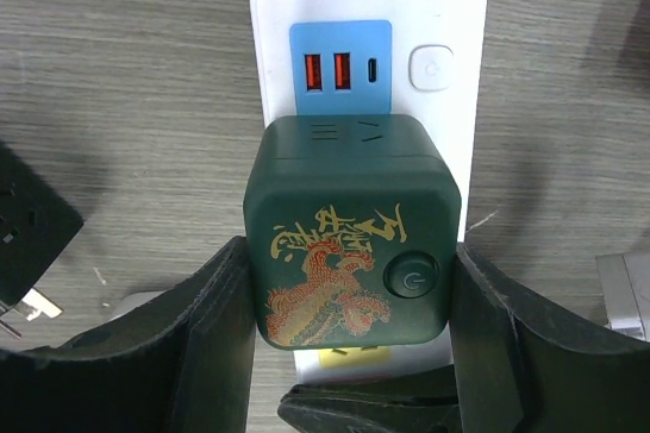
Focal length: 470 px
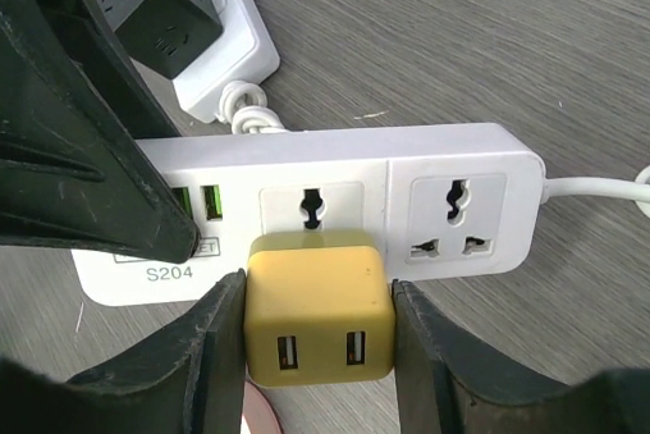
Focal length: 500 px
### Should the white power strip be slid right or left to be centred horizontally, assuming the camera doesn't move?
left

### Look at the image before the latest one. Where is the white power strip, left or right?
right

